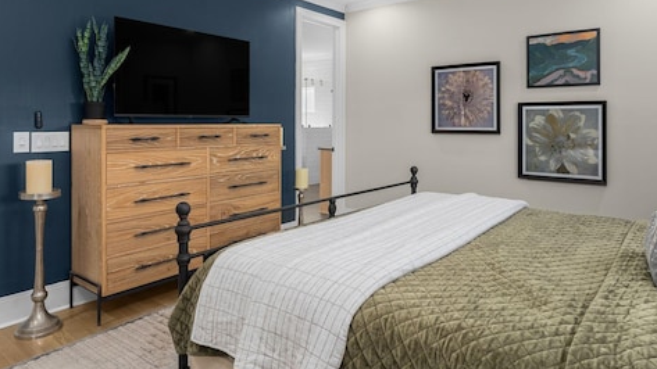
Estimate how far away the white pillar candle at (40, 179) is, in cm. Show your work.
Endpoints: (39, 159), (39, 194)
Physical size ≈ 19.5 cm
Size in pixels = 194 − 159 = 35 px
Focal length ≈ 460 px
Distance from the camera = focal length × physical size ÷ size in pixels = 460 × 19.5 ÷ 35 = 256.3 cm
